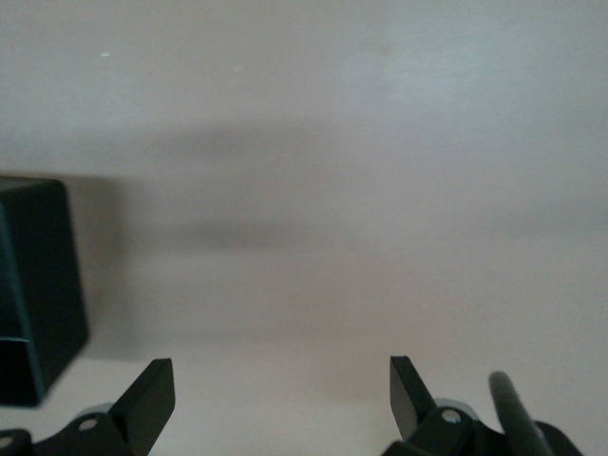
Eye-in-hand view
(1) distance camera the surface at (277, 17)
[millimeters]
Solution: 355 millimeters
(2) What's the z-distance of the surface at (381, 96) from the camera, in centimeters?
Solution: 37.1 centimeters
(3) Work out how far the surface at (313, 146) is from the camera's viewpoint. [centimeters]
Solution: 39.0 centimeters
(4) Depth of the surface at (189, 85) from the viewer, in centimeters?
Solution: 37.7 centimeters
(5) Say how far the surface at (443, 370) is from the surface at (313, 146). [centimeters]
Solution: 32.4 centimeters
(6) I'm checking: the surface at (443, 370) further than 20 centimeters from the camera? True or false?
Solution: true
